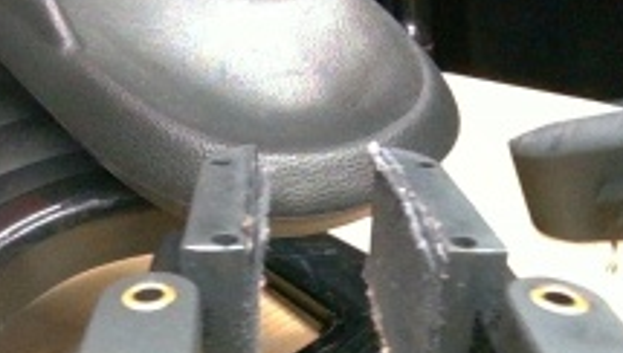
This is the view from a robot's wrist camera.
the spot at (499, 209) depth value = 0.336 m
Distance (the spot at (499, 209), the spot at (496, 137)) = 0.092 m
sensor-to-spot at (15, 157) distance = 0.160 m
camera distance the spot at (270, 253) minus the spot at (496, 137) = -0.110 m
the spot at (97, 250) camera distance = 0.155 m
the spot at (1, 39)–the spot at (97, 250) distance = 0.056 m
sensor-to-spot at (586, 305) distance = 0.068 m
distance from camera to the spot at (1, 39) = 0.129 m
